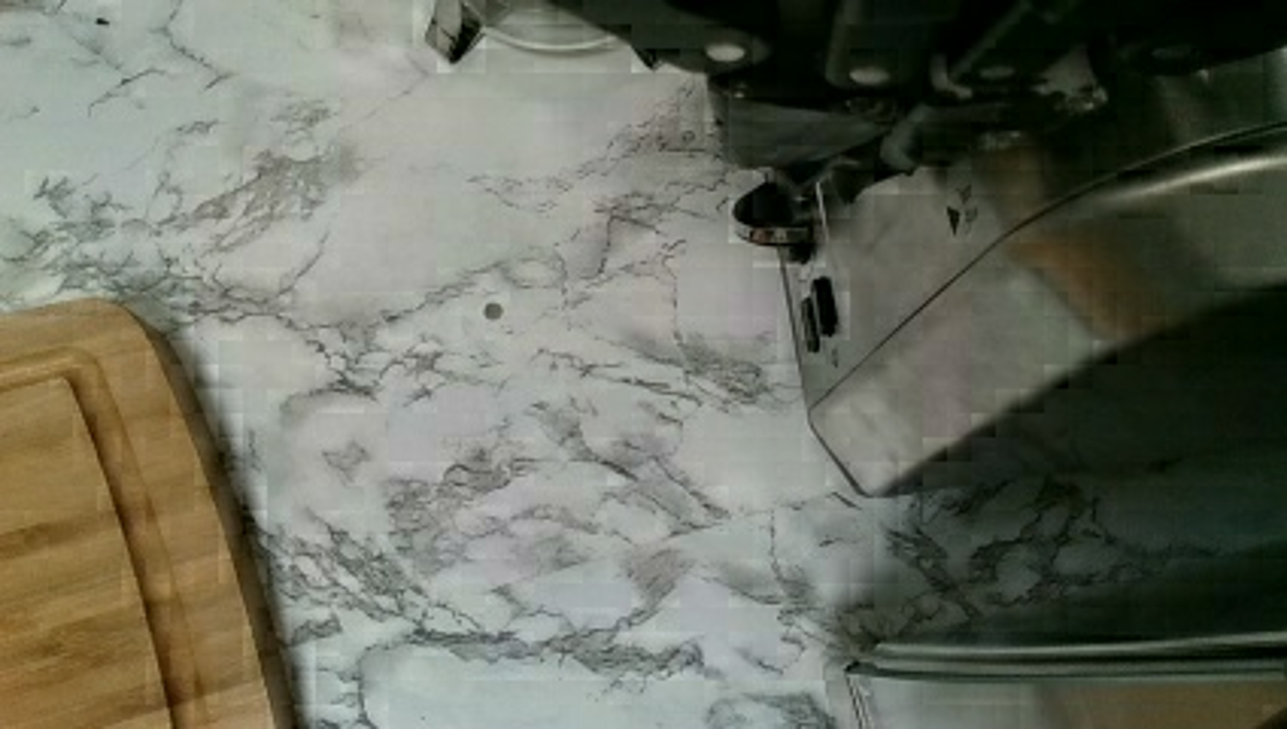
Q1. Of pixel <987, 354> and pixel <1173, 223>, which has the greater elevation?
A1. pixel <1173, 223>

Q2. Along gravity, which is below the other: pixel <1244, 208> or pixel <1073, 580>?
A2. pixel <1073, 580>

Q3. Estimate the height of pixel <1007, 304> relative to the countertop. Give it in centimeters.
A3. 14

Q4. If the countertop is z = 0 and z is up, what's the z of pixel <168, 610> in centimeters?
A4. 2

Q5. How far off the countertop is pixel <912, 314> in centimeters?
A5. 11

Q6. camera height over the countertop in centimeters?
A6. 29

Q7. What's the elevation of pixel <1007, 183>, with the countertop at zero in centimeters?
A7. 16

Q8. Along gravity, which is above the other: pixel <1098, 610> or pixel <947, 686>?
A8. pixel <947, 686>

